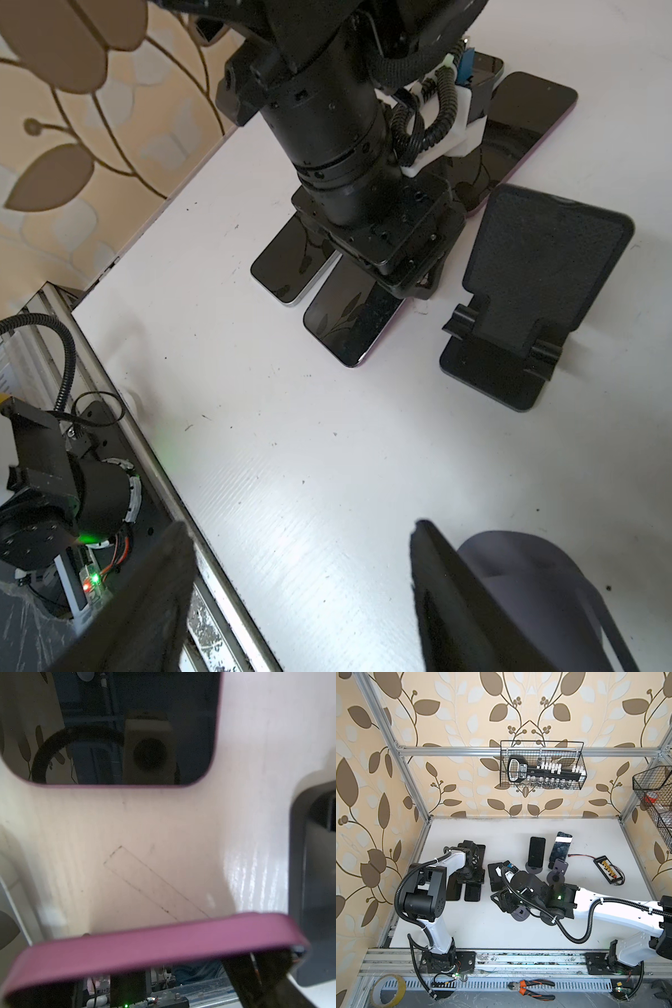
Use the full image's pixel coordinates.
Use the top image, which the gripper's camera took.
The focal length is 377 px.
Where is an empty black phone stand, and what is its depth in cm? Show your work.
Position in the image: (530, 291)
Edges: (469, 385), (570, 199)
Apparent size = sqrt((570 - 469)^2 + (385 - 199)^2) = 212 px
Actual size ≈ 13.7 cm
Distance from the camera = focal length * actual size / apparent size = 377 * 13.7 / 212 = 24.4 cm
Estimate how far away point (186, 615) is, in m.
0.092
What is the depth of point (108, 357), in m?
0.433
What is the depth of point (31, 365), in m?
0.465
